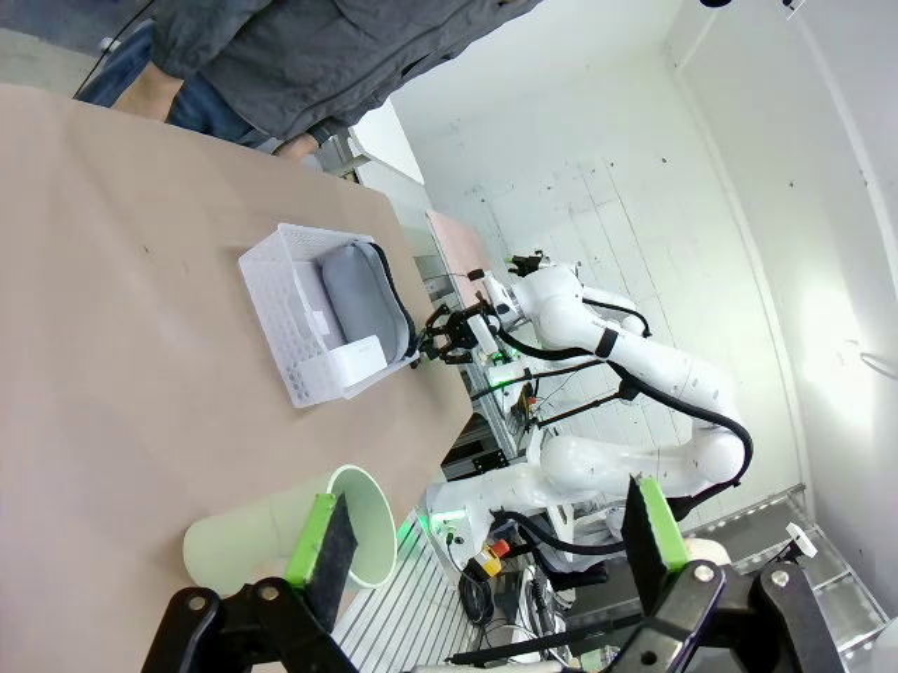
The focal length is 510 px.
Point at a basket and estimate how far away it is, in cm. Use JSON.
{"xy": [282, 272], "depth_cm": 54.8}
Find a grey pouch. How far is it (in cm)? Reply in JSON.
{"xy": [357, 276], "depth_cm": 73.2}
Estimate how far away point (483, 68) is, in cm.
263.6
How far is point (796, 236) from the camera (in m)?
2.197
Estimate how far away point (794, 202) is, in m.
2.080
